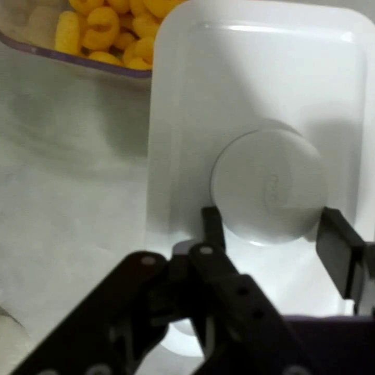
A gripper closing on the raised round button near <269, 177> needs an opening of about 5cm.
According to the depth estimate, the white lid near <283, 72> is 18cm from the camera.
